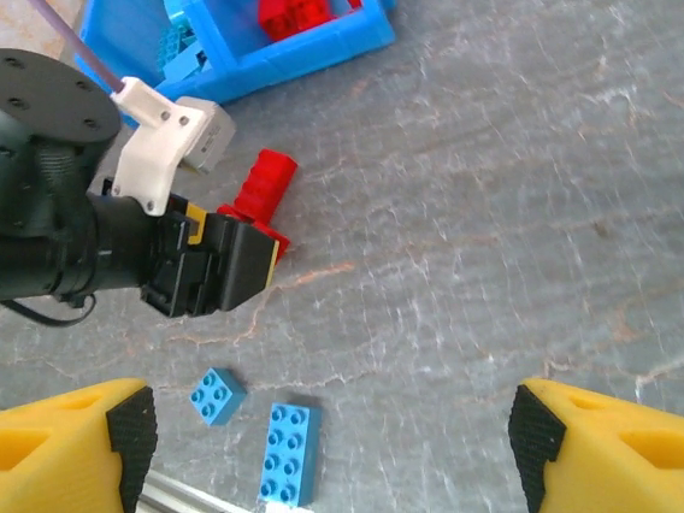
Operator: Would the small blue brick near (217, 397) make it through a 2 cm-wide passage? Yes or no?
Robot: No.
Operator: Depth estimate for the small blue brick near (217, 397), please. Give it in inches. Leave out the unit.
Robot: 14.4
